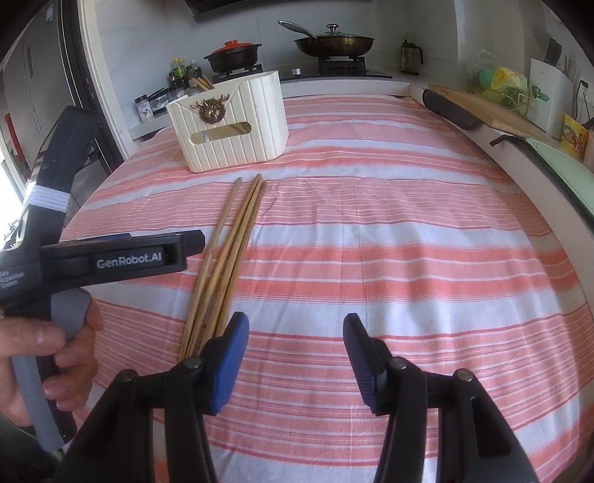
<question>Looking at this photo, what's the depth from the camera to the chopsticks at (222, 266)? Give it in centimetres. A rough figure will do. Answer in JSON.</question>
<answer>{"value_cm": 20}</answer>
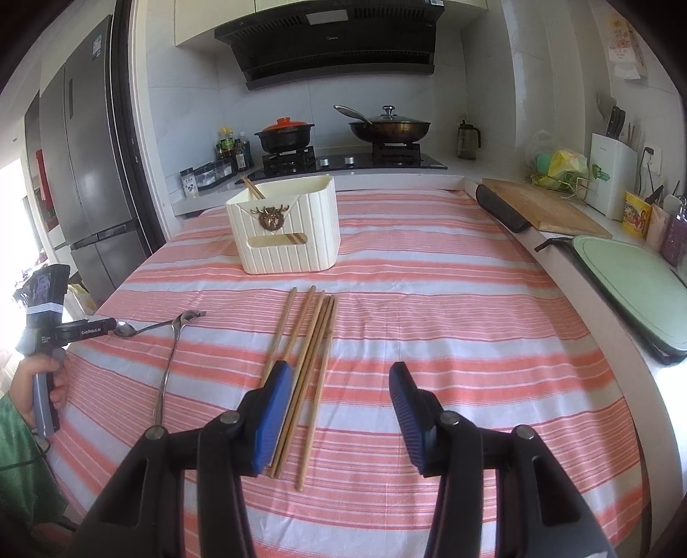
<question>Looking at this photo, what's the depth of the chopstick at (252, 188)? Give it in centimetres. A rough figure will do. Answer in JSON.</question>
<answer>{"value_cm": 44}</answer>
